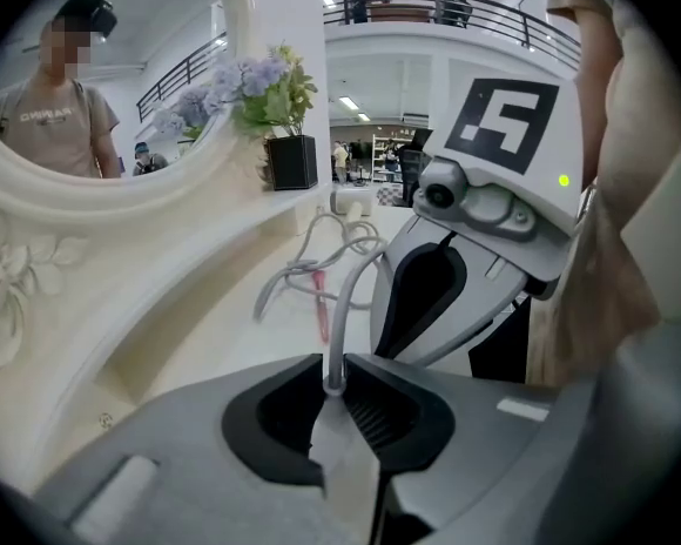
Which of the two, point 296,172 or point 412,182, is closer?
point 296,172

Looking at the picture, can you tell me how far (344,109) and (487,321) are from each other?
570.4 cm

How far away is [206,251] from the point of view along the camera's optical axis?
0.535 feet

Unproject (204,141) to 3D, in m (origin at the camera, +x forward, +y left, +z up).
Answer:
(0.210, 0.229, 0.222)

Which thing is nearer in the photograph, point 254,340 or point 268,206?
point 254,340

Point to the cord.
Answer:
[345,304]

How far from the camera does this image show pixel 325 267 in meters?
0.27

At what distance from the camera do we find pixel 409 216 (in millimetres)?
508

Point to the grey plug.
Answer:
(335, 378)

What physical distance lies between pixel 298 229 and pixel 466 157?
34.7 cm

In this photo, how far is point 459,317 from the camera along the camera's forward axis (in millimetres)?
85

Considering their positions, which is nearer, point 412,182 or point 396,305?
point 396,305

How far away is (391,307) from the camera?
12.3 centimetres

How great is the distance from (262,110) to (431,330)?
0.39 meters

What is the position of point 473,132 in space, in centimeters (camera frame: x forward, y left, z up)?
(6.9, -7.5, 7.8)

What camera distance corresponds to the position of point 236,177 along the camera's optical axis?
29.9 centimetres

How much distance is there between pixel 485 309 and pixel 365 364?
6.8 centimetres

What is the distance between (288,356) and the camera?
17.0 centimetres

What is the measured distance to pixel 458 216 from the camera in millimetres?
94
